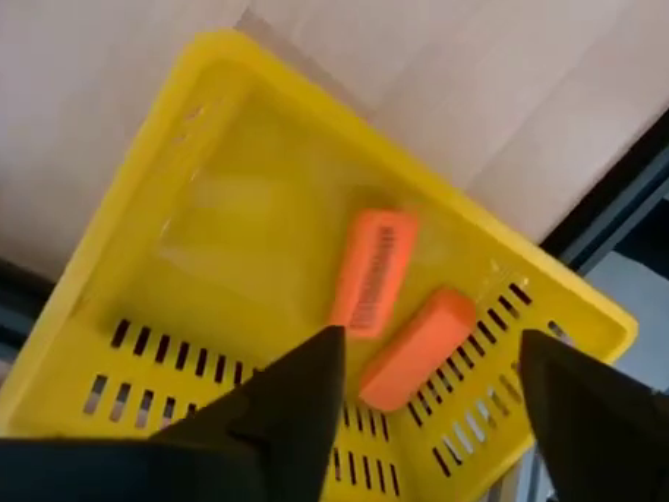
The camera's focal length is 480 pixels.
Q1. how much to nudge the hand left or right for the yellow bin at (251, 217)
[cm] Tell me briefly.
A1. Roughly 5.7 centimeters to the left.

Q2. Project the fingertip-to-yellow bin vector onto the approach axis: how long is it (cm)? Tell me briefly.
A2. 6.3 centimeters or so.

